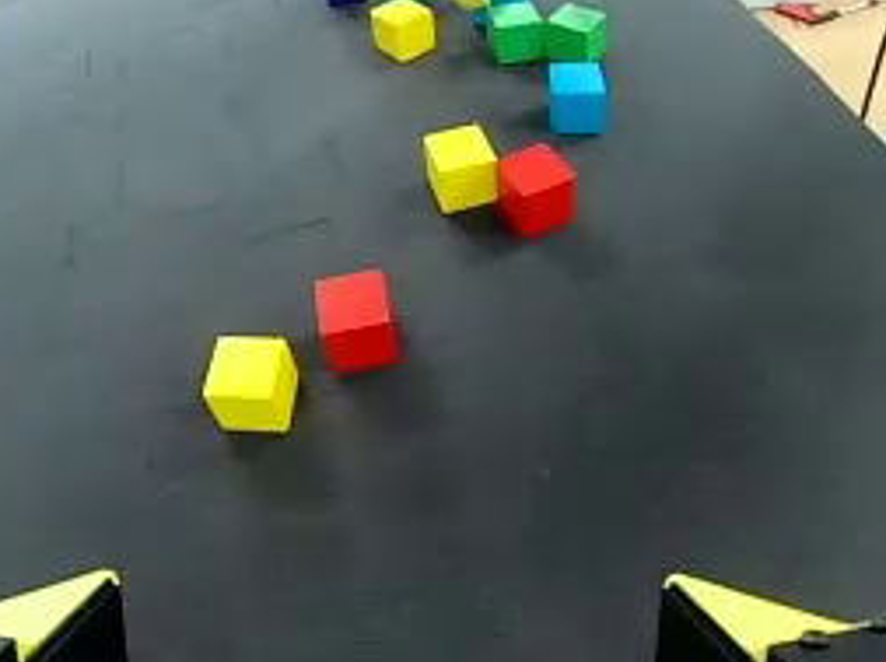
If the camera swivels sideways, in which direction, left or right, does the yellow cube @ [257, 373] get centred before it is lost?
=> left
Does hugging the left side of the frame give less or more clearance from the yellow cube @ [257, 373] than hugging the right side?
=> less
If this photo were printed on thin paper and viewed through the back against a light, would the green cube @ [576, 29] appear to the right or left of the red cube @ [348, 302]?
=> left
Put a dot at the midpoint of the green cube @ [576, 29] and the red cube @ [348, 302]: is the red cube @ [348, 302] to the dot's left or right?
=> left
